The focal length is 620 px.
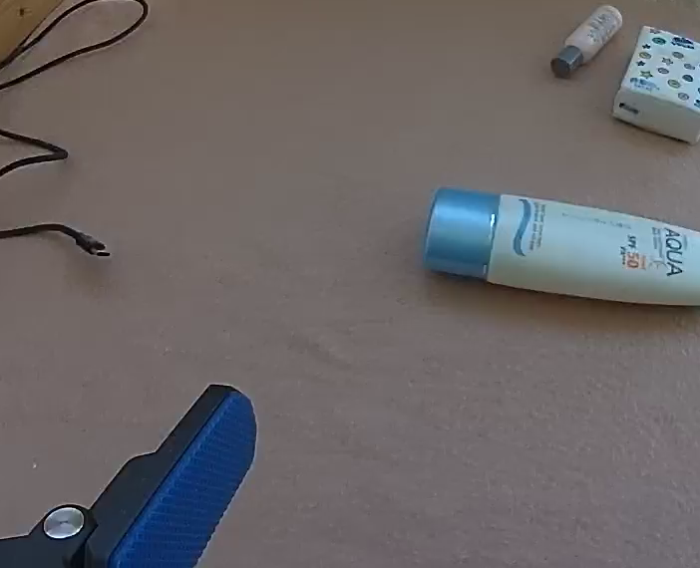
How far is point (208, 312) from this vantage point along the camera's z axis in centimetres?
31.0

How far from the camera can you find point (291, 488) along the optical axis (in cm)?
25.8

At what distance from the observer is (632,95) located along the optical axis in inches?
12.89

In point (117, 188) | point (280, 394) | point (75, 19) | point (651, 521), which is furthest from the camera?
point (75, 19)

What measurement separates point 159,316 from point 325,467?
11.9cm

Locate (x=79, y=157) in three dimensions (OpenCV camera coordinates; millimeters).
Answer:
(-188, -78, 384)

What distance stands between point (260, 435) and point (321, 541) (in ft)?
0.181

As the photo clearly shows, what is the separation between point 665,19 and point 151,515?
0.483 m

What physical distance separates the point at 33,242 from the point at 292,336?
0.612ft

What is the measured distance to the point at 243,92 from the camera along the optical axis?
0.399 metres

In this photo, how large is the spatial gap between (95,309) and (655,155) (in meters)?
0.337

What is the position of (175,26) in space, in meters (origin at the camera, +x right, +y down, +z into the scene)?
(-0.151, -0.200, 0.456)

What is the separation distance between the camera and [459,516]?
0.796ft

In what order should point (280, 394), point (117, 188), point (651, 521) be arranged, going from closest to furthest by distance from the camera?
point (651, 521) < point (280, 394) < point (117, 188)

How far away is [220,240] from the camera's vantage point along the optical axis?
33.3 centimetres

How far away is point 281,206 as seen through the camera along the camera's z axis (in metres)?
0.341

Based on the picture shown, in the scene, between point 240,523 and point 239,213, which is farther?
point 239,213

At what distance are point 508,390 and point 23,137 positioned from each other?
37.4 centimetres

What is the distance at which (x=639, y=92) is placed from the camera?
1.063 ft

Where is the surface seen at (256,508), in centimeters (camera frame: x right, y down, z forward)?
(-4.4, 9.8, 25.5)

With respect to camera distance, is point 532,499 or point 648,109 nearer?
point 532,499

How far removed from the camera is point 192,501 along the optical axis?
93 millimetres

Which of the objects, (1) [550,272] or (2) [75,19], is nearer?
(1) [550,272]
